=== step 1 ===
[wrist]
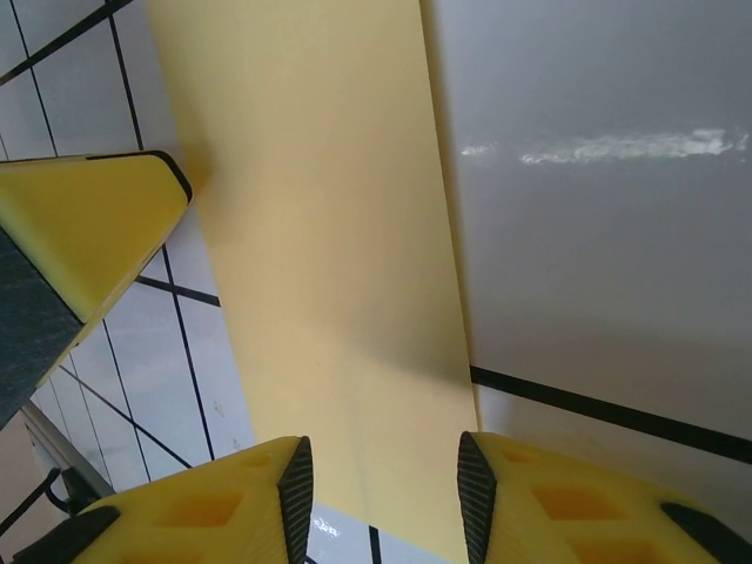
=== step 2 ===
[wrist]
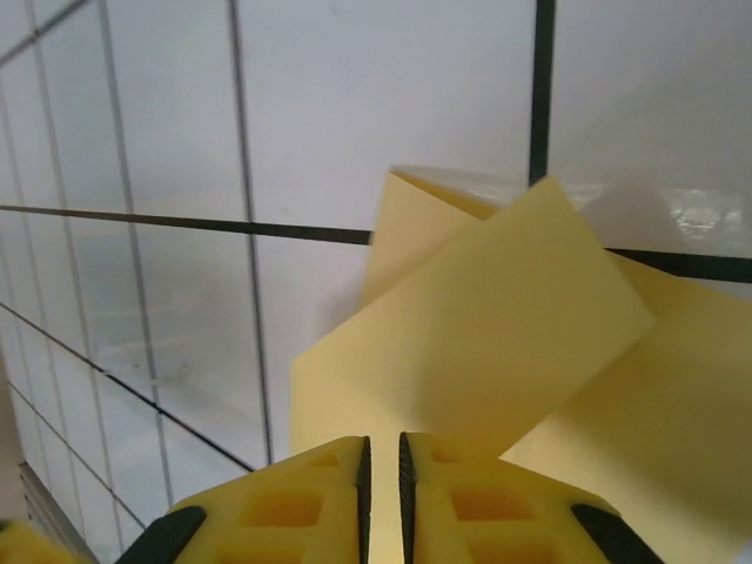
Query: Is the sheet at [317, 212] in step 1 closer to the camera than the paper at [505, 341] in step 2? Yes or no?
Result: no
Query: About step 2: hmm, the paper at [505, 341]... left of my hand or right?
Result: right
